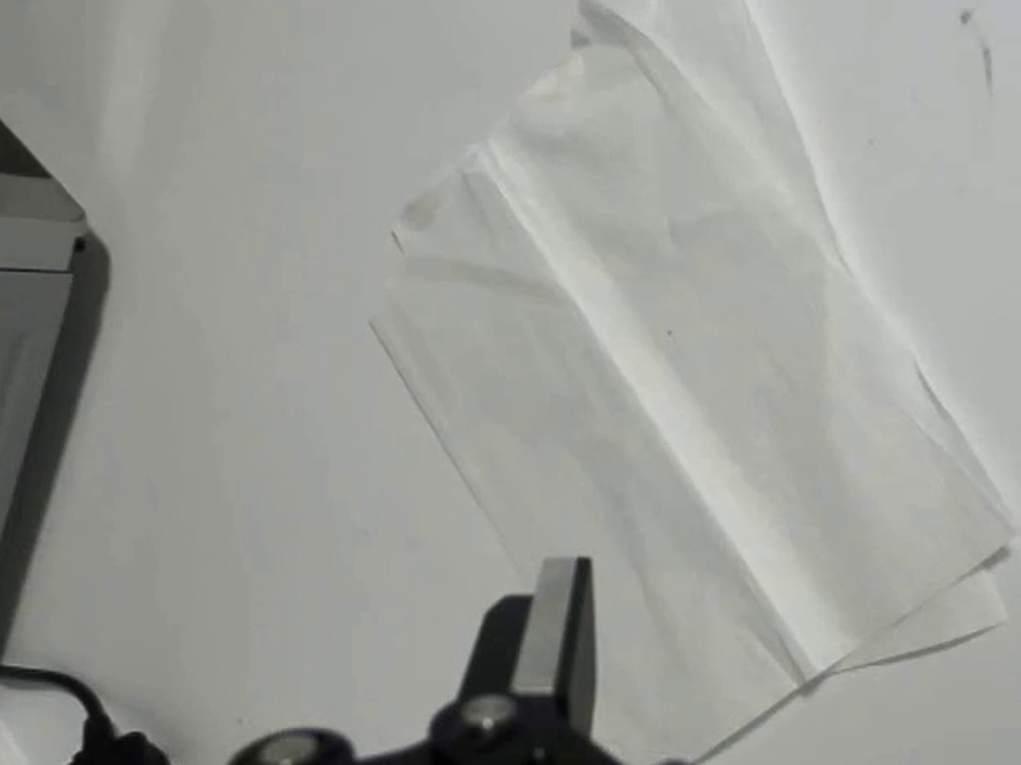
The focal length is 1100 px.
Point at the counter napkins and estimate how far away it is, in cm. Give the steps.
Location: (703, 328)
Opposite edges: (527, 90), (819, 679)
Apparent size = sqrt((819 - 527)^2 + (679 - 90)^2) = 657 px
Physical size: about 20.2 cm
Distance = focal length * physical size / apparent size = 1100 * 20.2 / 657 = 33.8 cm
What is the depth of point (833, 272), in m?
0.292
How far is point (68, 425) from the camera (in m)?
0.530
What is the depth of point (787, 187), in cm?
29.8
